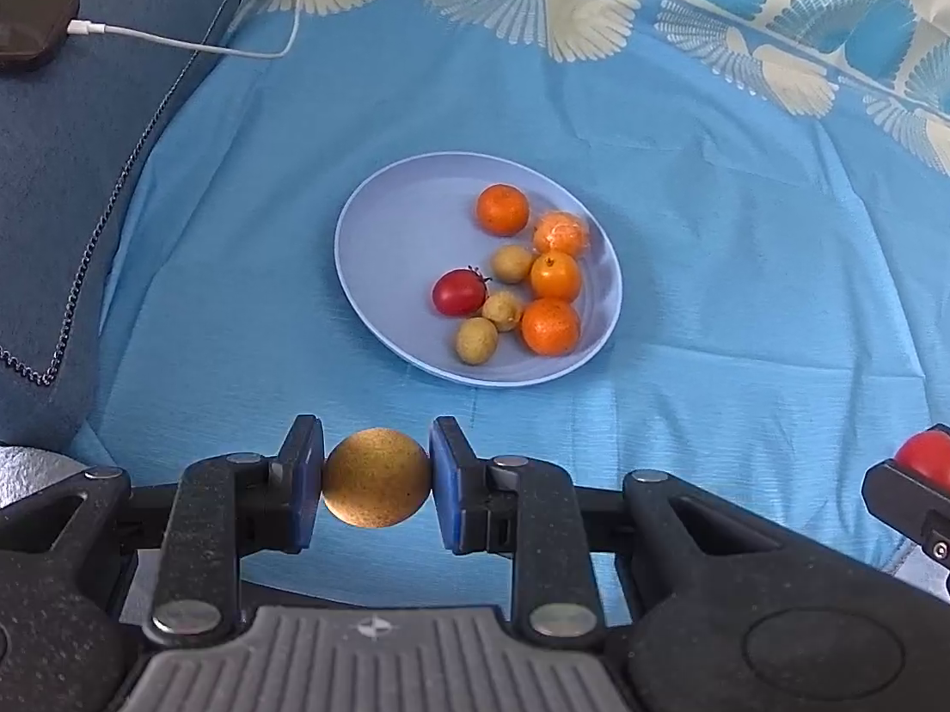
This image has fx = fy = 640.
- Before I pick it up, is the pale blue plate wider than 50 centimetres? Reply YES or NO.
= NO.
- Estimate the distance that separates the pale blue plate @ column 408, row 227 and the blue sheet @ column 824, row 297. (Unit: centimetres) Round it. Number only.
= 37
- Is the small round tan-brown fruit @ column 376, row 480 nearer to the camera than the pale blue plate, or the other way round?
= small round tan-brown fruit
